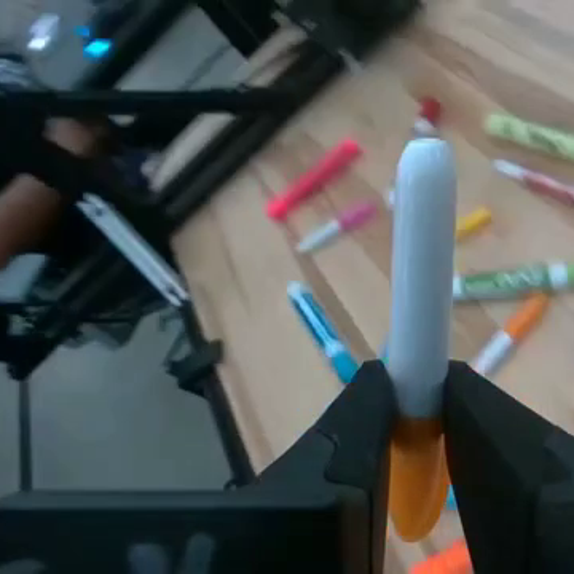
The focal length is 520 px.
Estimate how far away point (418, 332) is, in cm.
9.6
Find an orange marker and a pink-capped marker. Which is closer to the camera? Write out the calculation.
Orange marker: at (528, 316), depth ~ 36.0 cm
Pink-capped marker: at (361, 212), depth ~ 48.6 cm
Depths: 36.0 < 48.6
Answer: orange marker
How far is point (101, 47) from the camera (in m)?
0.867
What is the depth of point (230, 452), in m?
0.452
